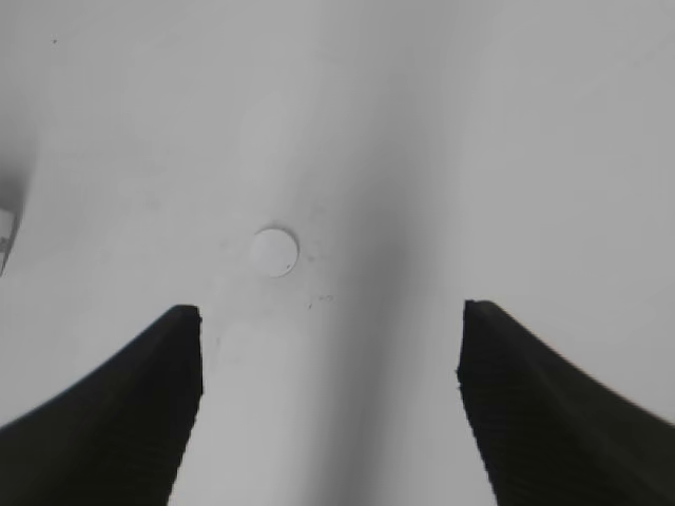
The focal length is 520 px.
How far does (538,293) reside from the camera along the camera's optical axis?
0.411 meters

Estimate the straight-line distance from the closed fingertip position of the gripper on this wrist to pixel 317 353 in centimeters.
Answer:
27.9

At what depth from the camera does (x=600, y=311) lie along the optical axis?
412 millimetres

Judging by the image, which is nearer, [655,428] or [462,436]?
[655,428]

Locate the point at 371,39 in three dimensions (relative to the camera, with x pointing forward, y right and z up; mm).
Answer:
(430, 26, 161)

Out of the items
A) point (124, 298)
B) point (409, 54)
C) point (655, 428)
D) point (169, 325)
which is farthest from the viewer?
point (409, 54)

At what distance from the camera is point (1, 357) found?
37.6 centimetres

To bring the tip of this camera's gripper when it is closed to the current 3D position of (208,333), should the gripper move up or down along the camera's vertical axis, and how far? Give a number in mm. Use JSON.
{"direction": "down", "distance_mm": 49}

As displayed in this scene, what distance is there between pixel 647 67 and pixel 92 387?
0.500 m

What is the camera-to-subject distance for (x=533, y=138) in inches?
16.87

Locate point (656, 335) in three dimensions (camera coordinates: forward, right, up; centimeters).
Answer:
(41.3, 25.0, -8.1)

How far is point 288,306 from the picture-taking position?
1.296 ft

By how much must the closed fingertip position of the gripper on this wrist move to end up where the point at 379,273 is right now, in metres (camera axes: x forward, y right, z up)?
(0.282, 0.032, -0.006)

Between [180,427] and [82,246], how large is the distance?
328 millimetres

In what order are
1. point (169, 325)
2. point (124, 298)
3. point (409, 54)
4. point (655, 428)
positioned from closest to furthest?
1. point (655, 428)
2. point (169, 325)
3. point (124, 298)
4. point (409, 54)

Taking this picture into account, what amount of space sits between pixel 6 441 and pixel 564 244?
1.362 ft

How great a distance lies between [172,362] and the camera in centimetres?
10.0

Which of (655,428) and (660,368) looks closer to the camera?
(655,428)

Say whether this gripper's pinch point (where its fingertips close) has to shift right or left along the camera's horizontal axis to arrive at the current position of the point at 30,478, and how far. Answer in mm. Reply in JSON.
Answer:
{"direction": "left", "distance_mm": 35}

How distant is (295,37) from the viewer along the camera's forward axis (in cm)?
42.5

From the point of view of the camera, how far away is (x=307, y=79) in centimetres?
42.1

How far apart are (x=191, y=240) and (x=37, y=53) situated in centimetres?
19.1

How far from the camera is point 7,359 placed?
1.233 feet

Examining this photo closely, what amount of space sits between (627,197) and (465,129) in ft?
0.470

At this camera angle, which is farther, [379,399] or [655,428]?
[379,399]

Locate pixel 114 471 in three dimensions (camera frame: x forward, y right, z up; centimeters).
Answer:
(7.6, -3.3, -3.5)
